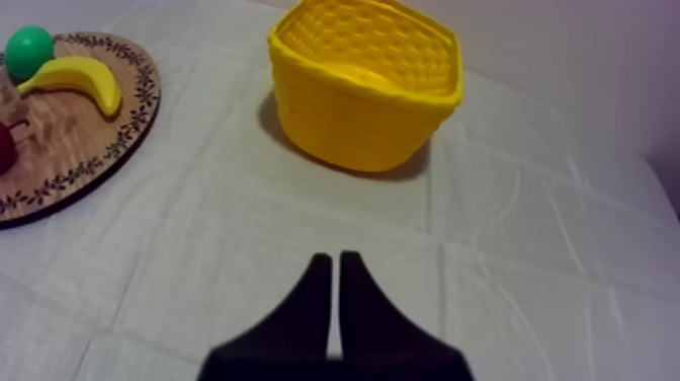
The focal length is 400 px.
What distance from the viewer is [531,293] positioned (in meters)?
0.34

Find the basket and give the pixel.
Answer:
(362,80)

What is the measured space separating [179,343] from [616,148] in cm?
76.2

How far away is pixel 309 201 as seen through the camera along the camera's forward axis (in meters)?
0.34

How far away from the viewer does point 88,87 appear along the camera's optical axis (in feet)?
1.06

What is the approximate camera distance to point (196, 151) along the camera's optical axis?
0.34 m

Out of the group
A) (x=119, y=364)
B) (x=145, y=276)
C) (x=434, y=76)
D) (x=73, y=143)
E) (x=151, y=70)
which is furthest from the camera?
(x=434, y=76)

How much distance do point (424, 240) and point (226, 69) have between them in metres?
0.30

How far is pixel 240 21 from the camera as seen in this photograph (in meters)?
0.52

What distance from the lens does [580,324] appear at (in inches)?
12.97

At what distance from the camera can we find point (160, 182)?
11.94 inches

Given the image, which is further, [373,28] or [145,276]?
[373,28]

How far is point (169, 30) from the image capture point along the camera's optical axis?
46.0 centimetres

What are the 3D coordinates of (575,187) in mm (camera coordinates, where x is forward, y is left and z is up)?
(482, -311, 5)

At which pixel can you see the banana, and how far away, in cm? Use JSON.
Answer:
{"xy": [79, 80], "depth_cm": 32.3}

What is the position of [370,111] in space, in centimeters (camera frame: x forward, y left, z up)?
(31.1, -1.6, 6.4)

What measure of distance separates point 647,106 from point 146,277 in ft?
2.72

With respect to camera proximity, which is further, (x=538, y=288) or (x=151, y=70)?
(x=151, y=70)

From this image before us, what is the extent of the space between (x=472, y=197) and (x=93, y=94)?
15.92 inches
